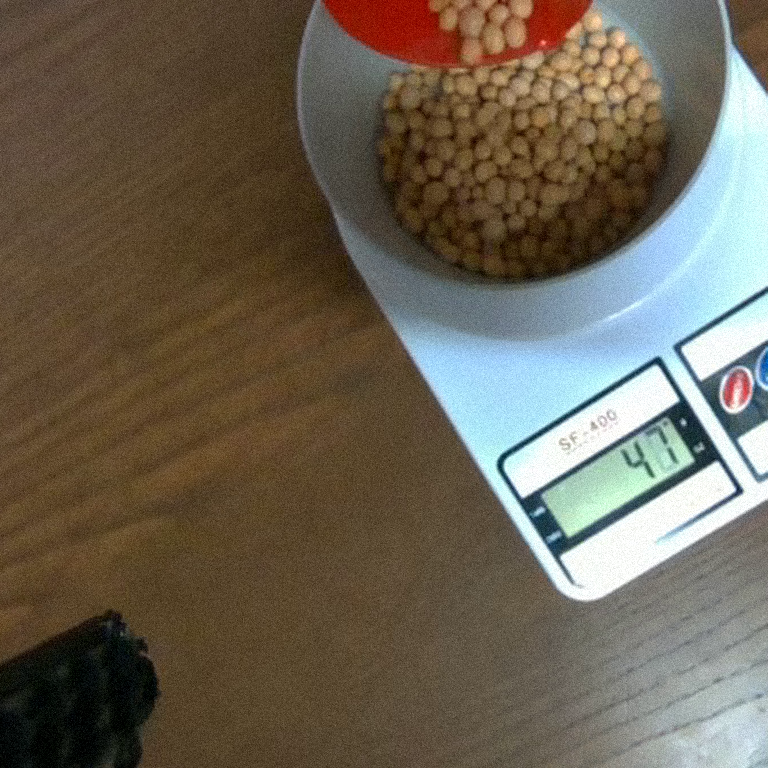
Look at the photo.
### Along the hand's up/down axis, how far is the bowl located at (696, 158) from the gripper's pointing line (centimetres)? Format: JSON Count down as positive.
{"down_cm": -4.6}

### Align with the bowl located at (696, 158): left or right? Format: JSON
{"answer": "right"}

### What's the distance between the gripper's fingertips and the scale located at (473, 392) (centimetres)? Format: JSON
{"answer_cm": 17.0}

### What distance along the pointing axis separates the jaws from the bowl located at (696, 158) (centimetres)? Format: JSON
{"answer_cm": 13.8}

